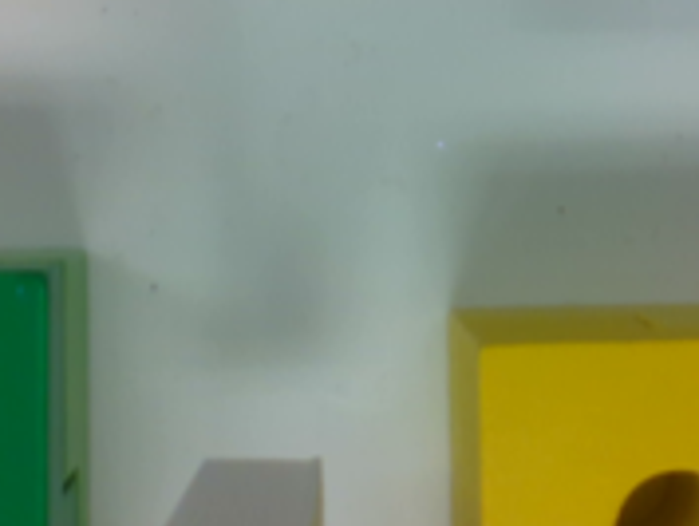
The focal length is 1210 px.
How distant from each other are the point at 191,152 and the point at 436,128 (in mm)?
35

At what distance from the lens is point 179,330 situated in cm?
17.6

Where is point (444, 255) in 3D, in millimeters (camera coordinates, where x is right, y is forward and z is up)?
(14, 176, 1)

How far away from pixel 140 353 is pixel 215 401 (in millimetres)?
13

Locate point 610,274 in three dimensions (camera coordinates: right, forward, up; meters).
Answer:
(0.038, 0.177, -0.002)

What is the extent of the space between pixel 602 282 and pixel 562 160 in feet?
0.062

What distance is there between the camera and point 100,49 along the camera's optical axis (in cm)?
17.1

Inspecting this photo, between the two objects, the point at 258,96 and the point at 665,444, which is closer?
the point at 665,444

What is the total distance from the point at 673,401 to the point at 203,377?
6.6 cm

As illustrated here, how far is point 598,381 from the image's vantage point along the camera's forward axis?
5.90 inches

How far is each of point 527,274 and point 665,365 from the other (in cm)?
3.2

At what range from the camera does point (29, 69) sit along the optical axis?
0.171 metres

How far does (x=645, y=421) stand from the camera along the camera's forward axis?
151mm

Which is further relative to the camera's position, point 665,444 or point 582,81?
point 582,81

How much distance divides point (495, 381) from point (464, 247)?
3.2 cm

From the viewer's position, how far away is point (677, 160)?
0.176m

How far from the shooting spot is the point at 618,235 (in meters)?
0.177

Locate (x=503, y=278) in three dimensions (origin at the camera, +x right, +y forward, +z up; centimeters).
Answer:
(2.3, 17.7, -0.2)

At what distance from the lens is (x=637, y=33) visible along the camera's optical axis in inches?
6.85

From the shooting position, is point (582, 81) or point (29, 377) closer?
point (29, 377)

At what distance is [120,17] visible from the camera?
0.171 metres
